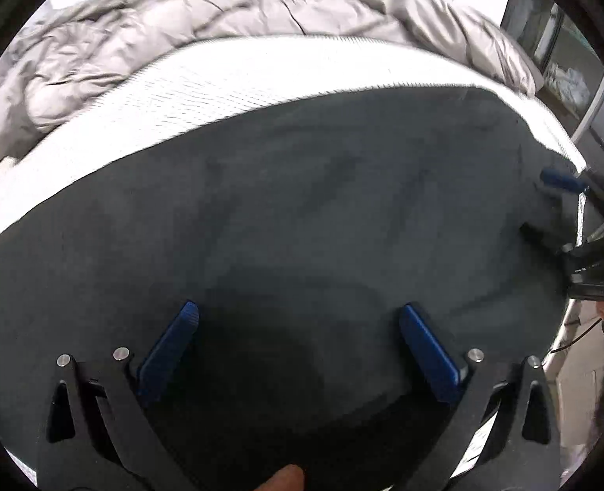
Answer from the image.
What is the depth separation between the spot at (180,330) and the spot at (490,252), the farther of the two? Reply in plain English. -> The spot at (490,252) sits 3.7cm further back.
Between the spot at (155,365) and the spot at (482,366), how far is it? Reply in plain English. -> I'd say 11.6cm.
how far between the spot at (490,252) and the spot at (180,330)
Reply in plain English. -> It's about 18.4cm.
Of the two, the spot at (155,365) and the spot at (395,45), which one is farther back? Reply in plain English. -> The spot at (395,45) is further.
